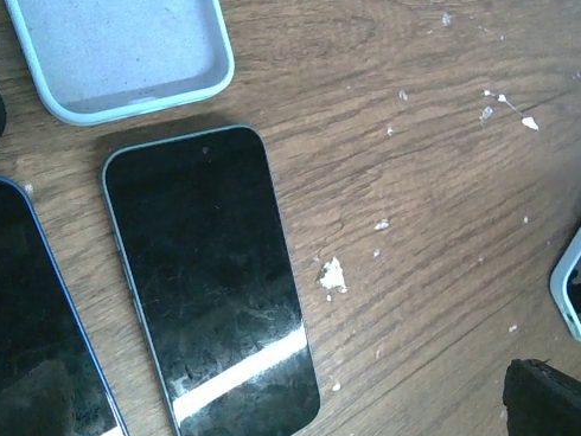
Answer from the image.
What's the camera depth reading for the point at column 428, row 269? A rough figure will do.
11 inches
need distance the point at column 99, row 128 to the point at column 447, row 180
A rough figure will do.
8 inches
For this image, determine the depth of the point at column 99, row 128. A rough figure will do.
7 inches
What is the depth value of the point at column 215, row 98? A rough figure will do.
8 inches
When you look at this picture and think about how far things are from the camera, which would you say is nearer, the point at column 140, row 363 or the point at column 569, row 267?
the point at column 140, row 363
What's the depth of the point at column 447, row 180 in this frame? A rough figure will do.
11 inches
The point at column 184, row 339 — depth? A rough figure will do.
7 inches
